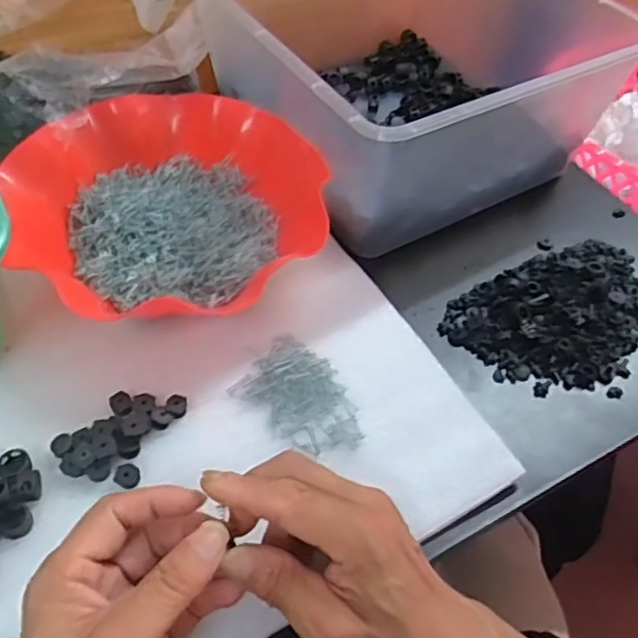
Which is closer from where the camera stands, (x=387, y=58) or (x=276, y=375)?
(x=276, y=375)

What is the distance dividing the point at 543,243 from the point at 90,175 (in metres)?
0.372

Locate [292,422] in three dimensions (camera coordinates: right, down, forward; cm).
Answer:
(-1.6, 6.5, 40.5)

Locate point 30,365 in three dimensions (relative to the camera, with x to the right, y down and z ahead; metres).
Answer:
(-0.187, 0.030, 0.424)

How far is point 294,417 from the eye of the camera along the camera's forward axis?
407mm

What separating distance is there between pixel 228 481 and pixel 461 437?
0.165 m

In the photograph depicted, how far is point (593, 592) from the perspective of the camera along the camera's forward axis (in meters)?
1.206

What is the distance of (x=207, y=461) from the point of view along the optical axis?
389 mm

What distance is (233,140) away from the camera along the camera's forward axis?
523 mm

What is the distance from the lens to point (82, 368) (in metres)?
0.424

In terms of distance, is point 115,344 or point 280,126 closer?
point 115,344

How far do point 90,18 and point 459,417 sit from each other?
47.1 centimetres

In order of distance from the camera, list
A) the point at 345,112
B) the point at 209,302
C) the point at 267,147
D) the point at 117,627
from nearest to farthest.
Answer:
the point at 117,627 < the point at 345,112 < the point at 209,302 < the point at 267,147

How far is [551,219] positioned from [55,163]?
414 millimetres

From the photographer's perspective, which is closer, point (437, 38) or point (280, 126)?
point (280, 126)

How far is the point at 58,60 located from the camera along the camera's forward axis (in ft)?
1.536

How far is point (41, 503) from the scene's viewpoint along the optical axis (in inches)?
14.59

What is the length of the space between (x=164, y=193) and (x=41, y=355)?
15.3cm

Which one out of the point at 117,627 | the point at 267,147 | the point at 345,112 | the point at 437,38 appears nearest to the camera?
the point at 117,627

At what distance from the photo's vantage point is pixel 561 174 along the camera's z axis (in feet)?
1.954

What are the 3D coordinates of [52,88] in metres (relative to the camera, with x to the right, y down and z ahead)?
(-0.199, -0.172, 0.481)

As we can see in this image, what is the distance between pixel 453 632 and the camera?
0.305 m

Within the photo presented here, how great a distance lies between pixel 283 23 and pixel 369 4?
10.0cm
